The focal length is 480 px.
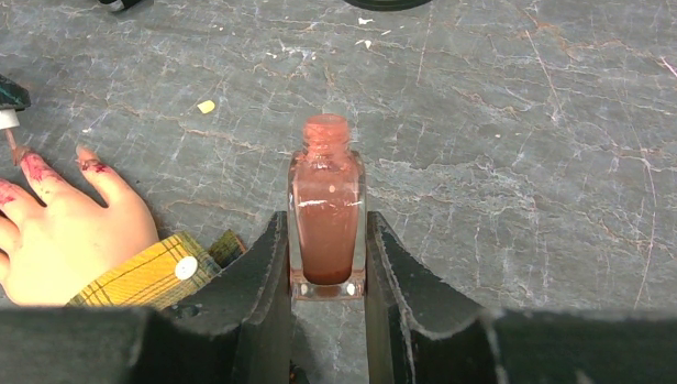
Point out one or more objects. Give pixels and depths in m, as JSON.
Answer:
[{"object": "thin brush", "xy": [8, 132], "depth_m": 0.342}, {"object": "open brownish polish bottle", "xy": [325, 221], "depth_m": 0.120}]

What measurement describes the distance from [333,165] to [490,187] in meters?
0.19

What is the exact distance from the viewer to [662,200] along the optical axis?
0.27 m

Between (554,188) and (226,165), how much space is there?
0.21 metres

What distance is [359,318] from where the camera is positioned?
263 millimetres

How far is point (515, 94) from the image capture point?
318 millimetres

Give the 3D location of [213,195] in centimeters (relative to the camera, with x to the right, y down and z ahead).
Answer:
(-8.2, 0.2, 31.2)

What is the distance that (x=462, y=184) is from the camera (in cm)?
29.3

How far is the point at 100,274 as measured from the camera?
25.0 cm

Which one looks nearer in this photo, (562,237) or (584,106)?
(562,237)

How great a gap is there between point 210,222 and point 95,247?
6.8cm

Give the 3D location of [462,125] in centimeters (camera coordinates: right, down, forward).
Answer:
(8.2, -4.4, 31.2)

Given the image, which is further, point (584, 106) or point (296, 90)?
point (296, 90)

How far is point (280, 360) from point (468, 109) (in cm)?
25.6

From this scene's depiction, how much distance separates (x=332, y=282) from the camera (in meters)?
0.12

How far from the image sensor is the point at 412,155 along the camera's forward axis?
1.006 ft

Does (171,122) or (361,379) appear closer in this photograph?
(361,379)

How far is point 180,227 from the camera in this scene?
0.30 m
